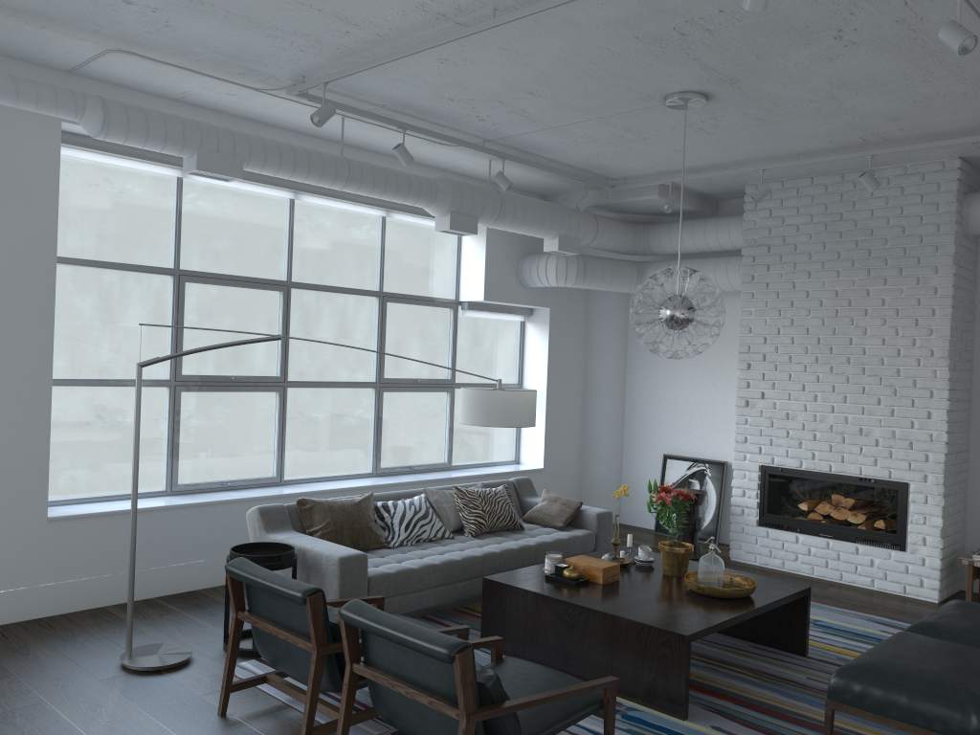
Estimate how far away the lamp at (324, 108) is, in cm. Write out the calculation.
Edges: (327, 84), (312, 123)
Actual size ≈ 23.5 cm
Size in pixels = √((327 − 312)² + (123 − 84)²) = 42 px
Focal length ≈ 850 px
Depth = focal length × actual size / size in pixels = 850 × 23.5 / 42 = 475.6 cm
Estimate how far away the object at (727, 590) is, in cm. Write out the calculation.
Edges: (686, 584), (756, 584)
Actual size ≈ 38.7 cm
Size in pixels = 756 − 686 = 70 px
Depth = focal length × actual size / size in pixels = 850 × 38.7 / 70 = 469.9 cm
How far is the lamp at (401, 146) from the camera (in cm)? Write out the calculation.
Edges: (403, 130), (412, 162)
Actual size ≈ 22.4 cm
Size in pixels = √((412 − 403)² + (162 − 130)²) = 33 px
Depth = focal length × actual size / size in pixels = 850 × 22.4 / 33 = 577.0 cm
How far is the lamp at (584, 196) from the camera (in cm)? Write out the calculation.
Edges: (589, 188), (580, 210)
Actual size ≈ 19.7 cm
Size in pixels = √((589 − 580)² + (210 − 188)²) = 24 px
Depth = focal length × actual size / size in pixels = 850 × 19.7 / 24 = 697.7 cm
